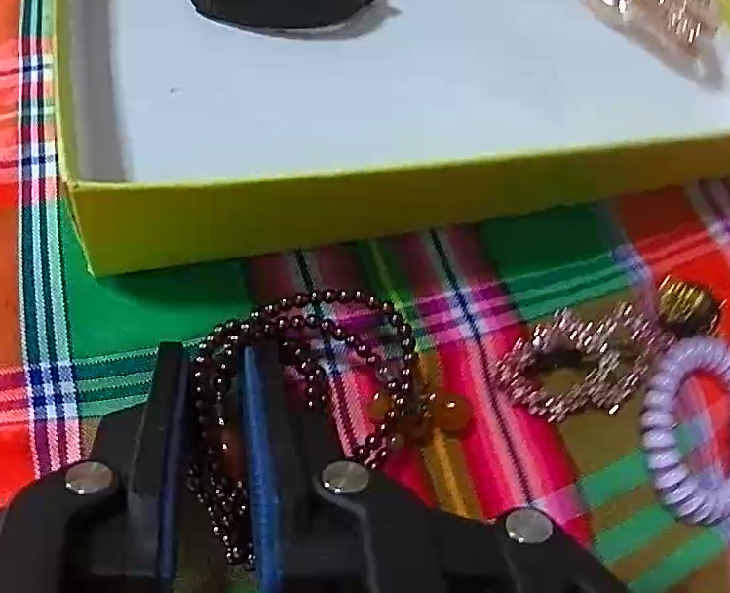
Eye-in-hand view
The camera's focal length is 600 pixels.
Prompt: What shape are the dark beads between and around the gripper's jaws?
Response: The dark beads are small and round.

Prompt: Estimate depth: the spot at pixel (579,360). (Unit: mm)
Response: 150 mm.

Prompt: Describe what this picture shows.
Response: A black gripper reaches for a string of dark beads on a colourful plaid cloth, with other small accessories and a shallow open box nearby.

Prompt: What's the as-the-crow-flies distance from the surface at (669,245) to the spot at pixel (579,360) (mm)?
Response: 63 mm.

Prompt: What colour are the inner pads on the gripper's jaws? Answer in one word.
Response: Blue

